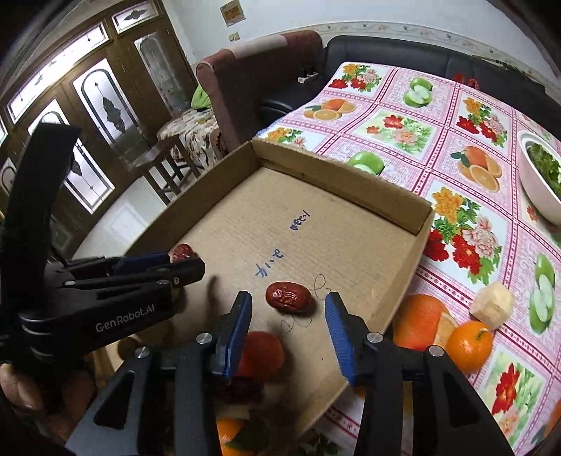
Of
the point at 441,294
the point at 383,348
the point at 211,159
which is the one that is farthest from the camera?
the point at 211,159

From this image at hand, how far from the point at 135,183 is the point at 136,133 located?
68.0 cm

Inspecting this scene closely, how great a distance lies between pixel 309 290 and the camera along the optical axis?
6.12 inches

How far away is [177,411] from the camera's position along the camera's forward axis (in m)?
0.04

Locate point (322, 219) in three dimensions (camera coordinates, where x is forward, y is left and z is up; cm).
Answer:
(18.8, -3.2, 2.0)

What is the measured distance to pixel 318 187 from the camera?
21.2cm

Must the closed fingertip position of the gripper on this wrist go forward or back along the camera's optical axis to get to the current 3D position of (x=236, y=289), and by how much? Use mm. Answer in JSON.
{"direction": "forward", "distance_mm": 38}

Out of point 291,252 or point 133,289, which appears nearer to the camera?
point 133,289

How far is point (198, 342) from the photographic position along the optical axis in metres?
0.07

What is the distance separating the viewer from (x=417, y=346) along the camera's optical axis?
0.12 metres

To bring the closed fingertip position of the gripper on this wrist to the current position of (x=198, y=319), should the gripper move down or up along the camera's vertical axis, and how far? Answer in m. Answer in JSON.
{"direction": "down", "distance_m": 0.027}

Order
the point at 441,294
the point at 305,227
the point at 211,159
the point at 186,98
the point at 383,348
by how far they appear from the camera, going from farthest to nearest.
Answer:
the point at 186,98 > the point at 211,159 > the point at 305,227 > the point at 441,294 > the point at 383,348

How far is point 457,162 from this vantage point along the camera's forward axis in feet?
0.63

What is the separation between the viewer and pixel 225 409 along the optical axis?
0.375 ft

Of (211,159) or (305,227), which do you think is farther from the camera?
(211,159)

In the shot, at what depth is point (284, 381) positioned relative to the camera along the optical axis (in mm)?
122

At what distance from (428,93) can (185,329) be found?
469 millimetres

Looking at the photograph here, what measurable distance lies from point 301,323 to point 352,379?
0.08 m

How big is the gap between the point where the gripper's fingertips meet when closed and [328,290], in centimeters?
3.8

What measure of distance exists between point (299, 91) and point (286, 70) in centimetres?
23.0

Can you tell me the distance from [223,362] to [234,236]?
143 mm

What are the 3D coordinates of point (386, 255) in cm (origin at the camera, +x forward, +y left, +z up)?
(15.8, -8.0, -1.1)

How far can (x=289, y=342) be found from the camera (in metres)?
0.14

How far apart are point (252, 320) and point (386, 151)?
9.22 inches

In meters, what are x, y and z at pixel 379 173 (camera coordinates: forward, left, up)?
(0.208, -0.100, 0.073)

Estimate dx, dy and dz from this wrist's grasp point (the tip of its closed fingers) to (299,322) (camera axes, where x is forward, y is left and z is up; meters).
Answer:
(0.014, -0.008, -0.020)

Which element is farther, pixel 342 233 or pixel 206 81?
pixel 206 81
